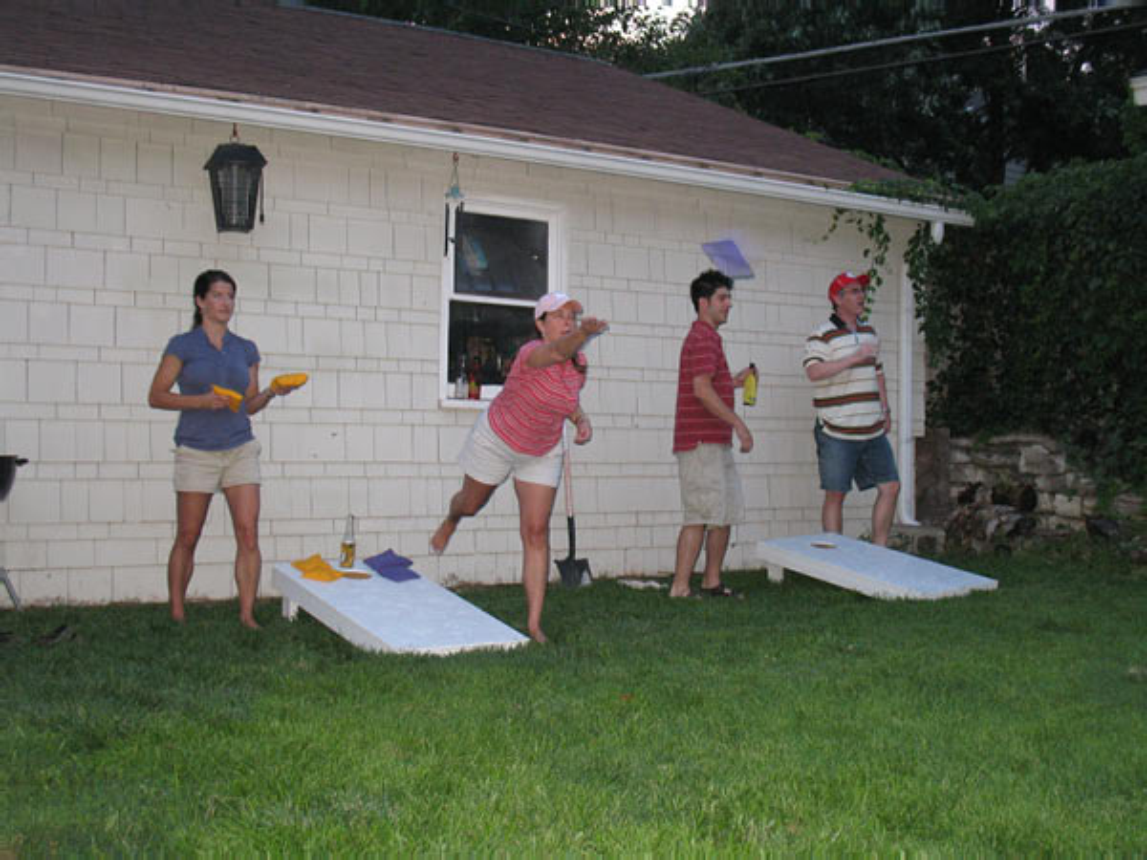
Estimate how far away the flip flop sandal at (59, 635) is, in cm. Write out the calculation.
Edges: (38, 644), (70, 625)
True span ~ 17.0 cm
Apparent span = sqrt((70 - 38)**2 + (644 - 625)**2) = 37 px
Focal length ~ 1160 px
Depth = focal length * true span / apparent span = 1160 * 17.0 / 37 = 533.0 cm
